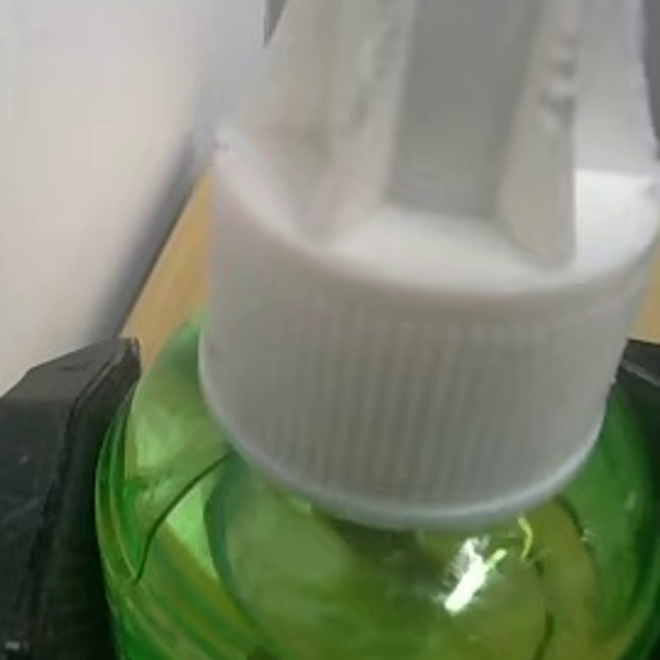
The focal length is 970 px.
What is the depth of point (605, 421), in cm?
7.3
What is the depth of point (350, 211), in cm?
5.7
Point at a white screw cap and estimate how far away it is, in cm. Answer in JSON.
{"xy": [458, 162], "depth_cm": 5.7}
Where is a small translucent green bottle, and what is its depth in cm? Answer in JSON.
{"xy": [382, 639], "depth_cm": 6.2}
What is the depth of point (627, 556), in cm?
6.7
